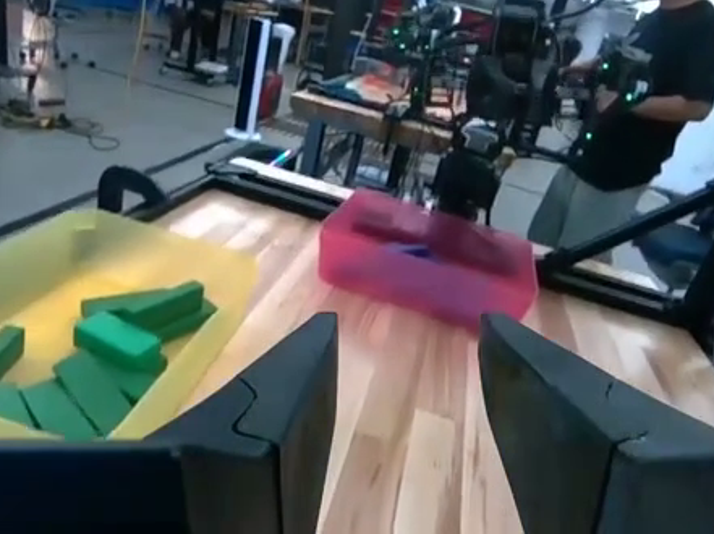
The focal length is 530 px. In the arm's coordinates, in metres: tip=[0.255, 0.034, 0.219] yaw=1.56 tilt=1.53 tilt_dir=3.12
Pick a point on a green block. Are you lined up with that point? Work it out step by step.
Green block: at (94, 390)
Where the gripper would land, going straight down: below the picture
Error right in the picture ≈ -0.159 m
Error up in the picture ≈ 0.201 m
Picture right, in the arm's axes = (cos(yaw), sin(yaw)) = (cos(1.56), sin(1.56)) = (0.011, 1.000)
Picture up, in the arm's axes = (-sin(yaw), cos(yaw)) = (-1.000, 0.011)
Move = error right × picture right + error up × picture up = -0.159 × (0.011, 1.000) + 0.201 × (-1.000, 0.011) = (-0.203, -0.157) m
New position = tip + move = (0.255, 0.034) + (-0.203, -0.157) = (0.052, -0.123) m
Distance to move = √((-0.203)² + (-0.157)²) = 0.257 m
Lined up (within 0.02 m)? 0.257 ≥ 0.02, so no
